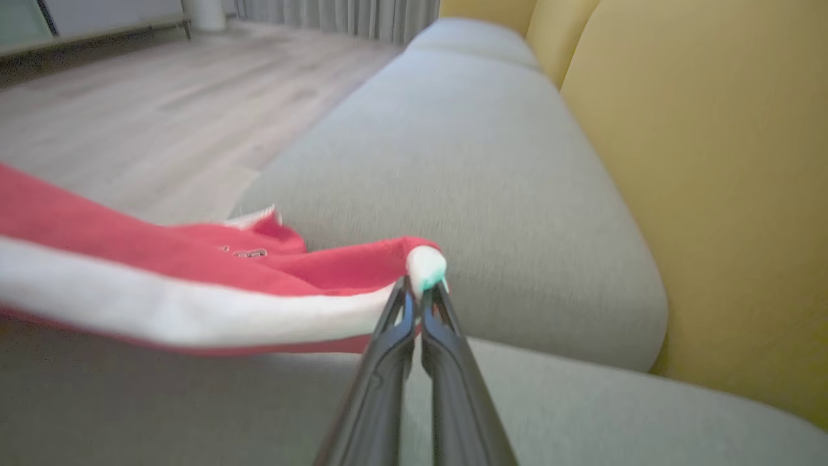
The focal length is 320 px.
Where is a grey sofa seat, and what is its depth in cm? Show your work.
Position in the image: (449, 159)
Edge pixels: (330, 114), (659, 281)
Apparent size = √((659 − 330)² + (281 − 114)²) = 369 px
Actual size ≈ 56.7 cm
Depth = focal length × actual size ÷ apparent size = 320 × 56.7 ÷ 369 = 49.2 cm
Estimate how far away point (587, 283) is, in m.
0.346
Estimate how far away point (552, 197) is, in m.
0.434
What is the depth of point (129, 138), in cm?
111.3
